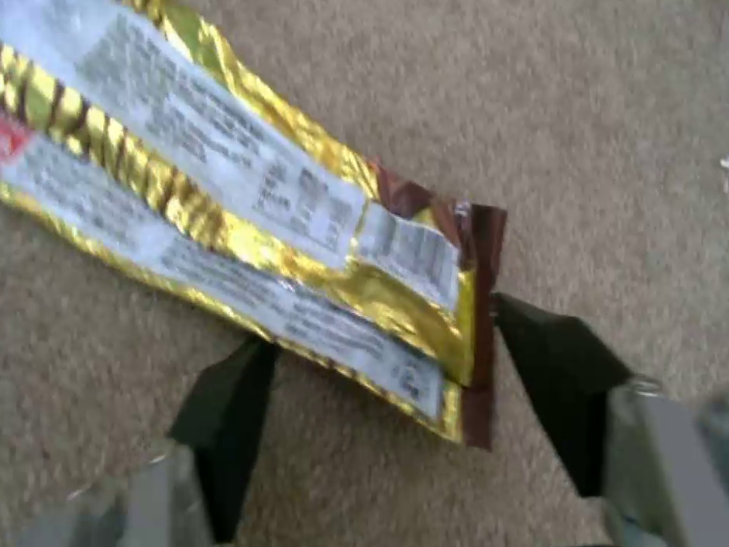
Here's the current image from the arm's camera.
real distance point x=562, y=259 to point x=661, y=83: 13.8 cm
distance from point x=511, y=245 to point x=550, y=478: 7.5 cm
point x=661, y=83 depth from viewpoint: 23.8 cm
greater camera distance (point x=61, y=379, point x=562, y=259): point x=562, y=259
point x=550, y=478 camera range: 15.4 cm
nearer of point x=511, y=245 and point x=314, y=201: point x=314, y=201
